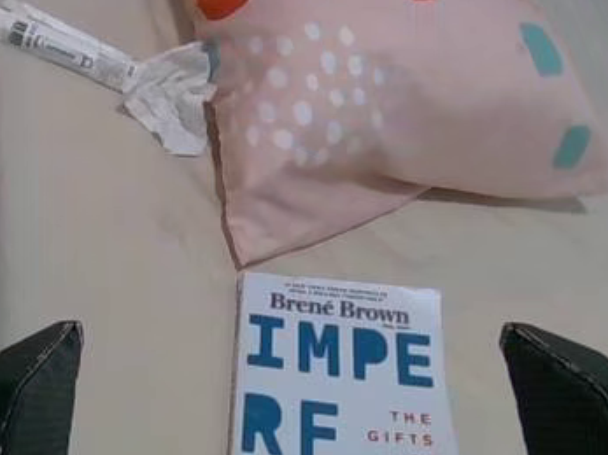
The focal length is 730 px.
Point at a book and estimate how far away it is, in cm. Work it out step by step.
Location: (339, 426)
Endpoints: (231, 416), (452, 429)
Span in pixels = √((452 − 231)² + (429 − 416)²) = 221 px
Physical span ≈ 14.8 cm
Distance = focal length × physical span ÷ span in pixels = 730 × 14.8 ÷ 221 = 48.9 cm
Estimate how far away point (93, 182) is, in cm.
53.0
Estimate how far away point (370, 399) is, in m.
0.494
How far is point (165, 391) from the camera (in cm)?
46.7
